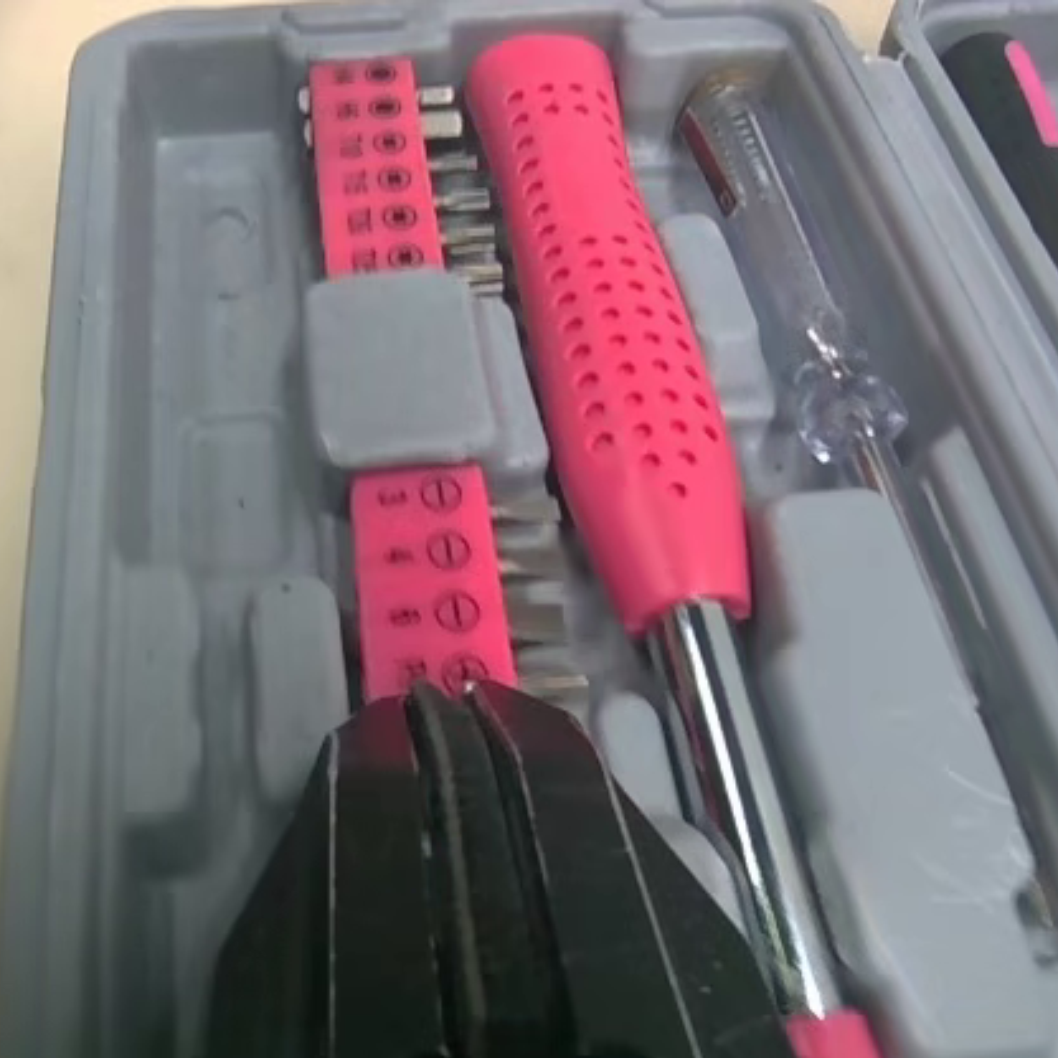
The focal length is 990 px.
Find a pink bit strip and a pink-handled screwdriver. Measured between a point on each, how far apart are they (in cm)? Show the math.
Pink bit strip: pixel (394, 176), depth ~ 14.2 cm
Pink-handled screwdriver: pixel (610, 331), depth ~ 12.4 cm
Gap in the image plane ~ 3.8 cm
Depth gap = 14.2 - 12.4 = 1.8 cm
Distance = sqrt(gap in the image plane**2 + depth gap**2) = sqrt(3.8**2 + 1.8**2) = 4.2 cm
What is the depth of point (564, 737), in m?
0.084
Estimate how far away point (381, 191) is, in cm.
13.9
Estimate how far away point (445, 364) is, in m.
0.123
